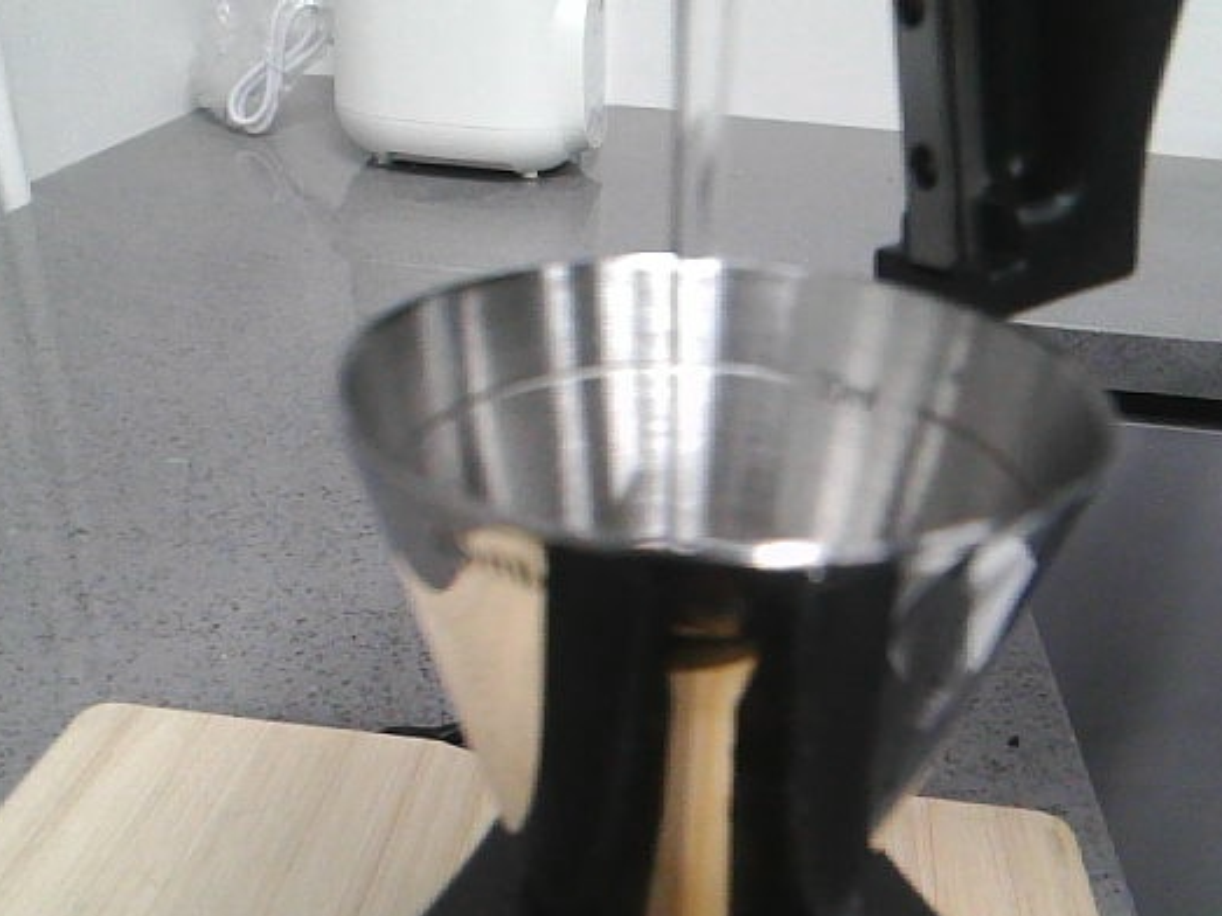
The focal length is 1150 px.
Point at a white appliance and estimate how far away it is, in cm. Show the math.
Position in the image: (477, 82)
Edges: (335, 87), (603, 87)
Span in the image = 603 − 335 = 268 px
Real span ≈ 21.5 cm
Depth = focal length × real span / span in the image = 1150 × 21.5 / 268 = 92.3 cm
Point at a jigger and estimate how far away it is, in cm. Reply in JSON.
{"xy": [720, 515], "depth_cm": 10.6}
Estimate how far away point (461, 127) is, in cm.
90.7
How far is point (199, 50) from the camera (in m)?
1.035
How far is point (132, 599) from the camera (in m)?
0.406
